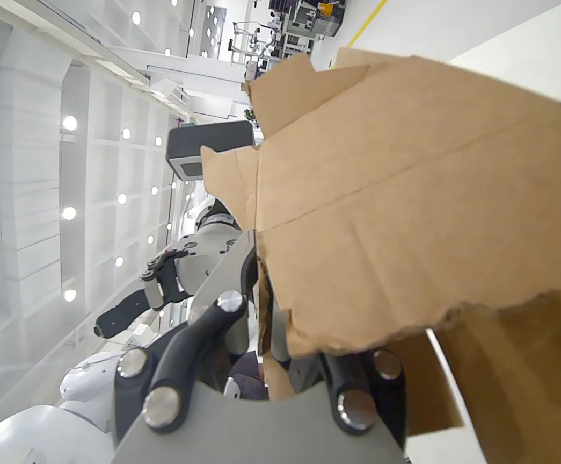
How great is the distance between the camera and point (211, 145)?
18.2 centimetres

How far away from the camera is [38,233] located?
3788 millimetres

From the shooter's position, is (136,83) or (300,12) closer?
(300,12)

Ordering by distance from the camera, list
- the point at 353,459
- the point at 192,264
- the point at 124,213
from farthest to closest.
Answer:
the point at 124,213
the point at 192,264
the point at 353,459

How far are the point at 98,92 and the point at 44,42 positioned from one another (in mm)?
1313

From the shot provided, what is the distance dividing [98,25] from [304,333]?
5.949 metres

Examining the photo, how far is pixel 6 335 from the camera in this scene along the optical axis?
337.0 cm

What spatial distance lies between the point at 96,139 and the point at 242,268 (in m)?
6.033

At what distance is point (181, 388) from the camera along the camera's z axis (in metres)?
0.059

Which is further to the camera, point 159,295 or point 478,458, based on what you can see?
point 478,458

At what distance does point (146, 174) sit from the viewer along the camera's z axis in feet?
20.873

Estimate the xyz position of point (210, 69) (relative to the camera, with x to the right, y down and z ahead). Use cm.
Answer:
(-147.1, -341.6, 513.2)

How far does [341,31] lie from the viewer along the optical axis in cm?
333.3

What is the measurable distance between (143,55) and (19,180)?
3.165 metres

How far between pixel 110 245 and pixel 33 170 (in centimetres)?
229.9

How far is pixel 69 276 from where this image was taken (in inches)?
178.65

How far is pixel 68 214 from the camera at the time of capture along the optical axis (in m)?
4.331

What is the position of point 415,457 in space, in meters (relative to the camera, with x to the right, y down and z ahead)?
(0.196, 0.327, 0.349)

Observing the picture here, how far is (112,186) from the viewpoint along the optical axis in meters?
5.297

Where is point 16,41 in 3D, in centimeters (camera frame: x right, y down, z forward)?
(-356.1, -257.2, 290.3)

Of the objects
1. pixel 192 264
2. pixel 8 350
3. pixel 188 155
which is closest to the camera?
pixel 188 155

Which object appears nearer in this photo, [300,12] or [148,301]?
[148,301]

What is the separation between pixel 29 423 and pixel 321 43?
5.380 metres
